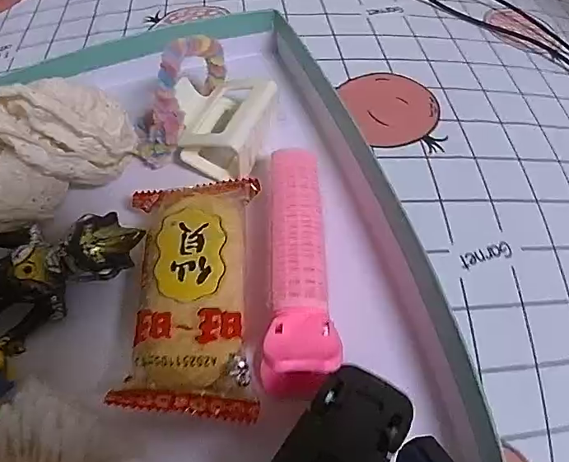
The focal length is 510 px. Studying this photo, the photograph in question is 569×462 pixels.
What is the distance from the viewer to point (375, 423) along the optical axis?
15.8 cm

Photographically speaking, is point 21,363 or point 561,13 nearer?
point 21,363

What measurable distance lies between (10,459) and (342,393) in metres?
0.115

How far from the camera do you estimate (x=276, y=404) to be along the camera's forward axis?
18.6cm

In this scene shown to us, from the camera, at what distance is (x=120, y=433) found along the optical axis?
17.7cm

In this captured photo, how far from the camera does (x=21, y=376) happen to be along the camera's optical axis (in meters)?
0.187

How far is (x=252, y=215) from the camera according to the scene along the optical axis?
0.709 feet

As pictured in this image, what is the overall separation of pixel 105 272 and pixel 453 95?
23.0 centimetres

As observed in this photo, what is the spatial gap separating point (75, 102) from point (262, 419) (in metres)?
0.168

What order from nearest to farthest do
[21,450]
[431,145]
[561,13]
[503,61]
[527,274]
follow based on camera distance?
[21,450] < [527,274] < [431,145] < [503,61] < [561,13]

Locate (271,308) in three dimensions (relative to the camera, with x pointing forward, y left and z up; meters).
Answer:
(0.184, 0.005, -0.028)

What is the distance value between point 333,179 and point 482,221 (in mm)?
78

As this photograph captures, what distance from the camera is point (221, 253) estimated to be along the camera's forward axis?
0.193 metres

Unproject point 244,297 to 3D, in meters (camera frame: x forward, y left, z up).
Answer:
(0.191, 0.015, -0.025)

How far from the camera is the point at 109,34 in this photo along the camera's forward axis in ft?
1.117

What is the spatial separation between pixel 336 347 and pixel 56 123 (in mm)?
152

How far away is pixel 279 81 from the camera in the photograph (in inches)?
11.65

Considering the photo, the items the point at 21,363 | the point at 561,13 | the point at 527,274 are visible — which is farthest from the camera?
the point at 561,13

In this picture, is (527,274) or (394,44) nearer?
(527,274)

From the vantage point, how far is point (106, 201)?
24.1 cm

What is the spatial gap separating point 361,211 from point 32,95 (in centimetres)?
15.8

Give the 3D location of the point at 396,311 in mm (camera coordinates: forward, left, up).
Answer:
(210, -48, -33)
